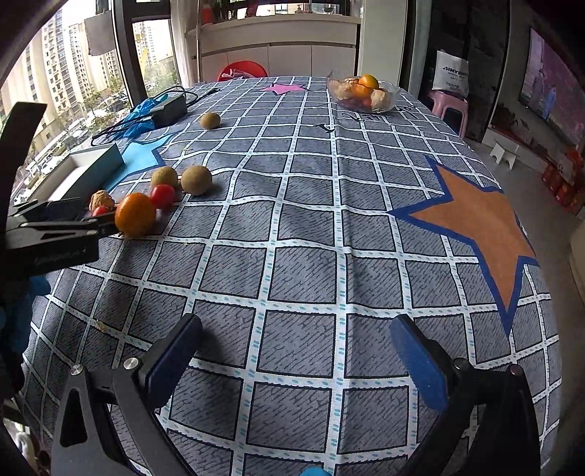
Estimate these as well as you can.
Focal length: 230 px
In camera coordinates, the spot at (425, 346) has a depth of 3 inches.
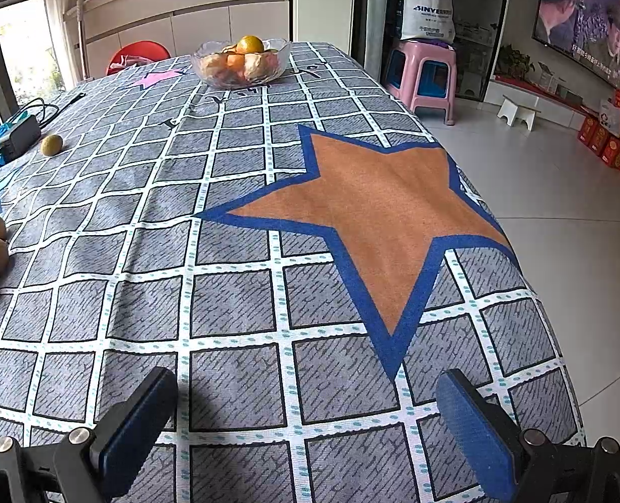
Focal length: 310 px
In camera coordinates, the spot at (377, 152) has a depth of 8 inches.
